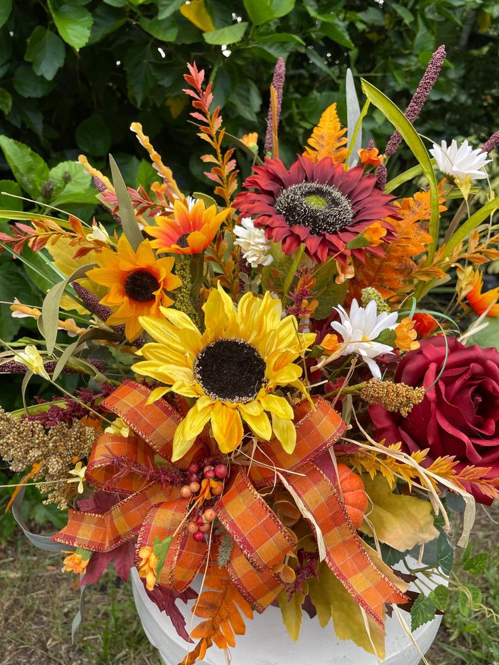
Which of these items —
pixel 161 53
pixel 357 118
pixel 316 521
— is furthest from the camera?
pixel 161 53

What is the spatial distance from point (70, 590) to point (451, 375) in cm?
107

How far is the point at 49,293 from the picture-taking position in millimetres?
449

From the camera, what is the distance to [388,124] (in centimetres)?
115

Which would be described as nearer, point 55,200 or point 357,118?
point 357,118

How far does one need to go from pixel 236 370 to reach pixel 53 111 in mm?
896

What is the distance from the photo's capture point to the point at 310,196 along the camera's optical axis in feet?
1.58

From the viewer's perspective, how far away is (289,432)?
416 millimetres

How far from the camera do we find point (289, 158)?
1078 millimetres

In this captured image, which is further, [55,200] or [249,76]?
[249,76]

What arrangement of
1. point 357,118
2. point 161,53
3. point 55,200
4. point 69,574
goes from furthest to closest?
point 69,574
point 161,53
point 55,200
point 357,118

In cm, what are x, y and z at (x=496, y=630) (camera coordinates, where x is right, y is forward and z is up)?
(47, 108, -57)

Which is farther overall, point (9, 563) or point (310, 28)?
point (9, 563)

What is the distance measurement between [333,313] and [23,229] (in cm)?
30

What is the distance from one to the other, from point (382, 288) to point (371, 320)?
0.12 metres

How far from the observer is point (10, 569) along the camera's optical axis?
1.27 metres

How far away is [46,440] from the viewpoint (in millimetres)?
478

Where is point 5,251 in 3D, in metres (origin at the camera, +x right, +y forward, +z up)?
(-0.41, 0.94, 0.14)

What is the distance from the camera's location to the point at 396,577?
0.48m

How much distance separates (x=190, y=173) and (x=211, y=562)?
0.81 metres

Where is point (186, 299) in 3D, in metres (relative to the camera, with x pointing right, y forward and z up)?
(-0.06, 0.50, 0.03)

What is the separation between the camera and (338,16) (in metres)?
1.12

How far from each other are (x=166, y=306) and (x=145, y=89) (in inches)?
23.9
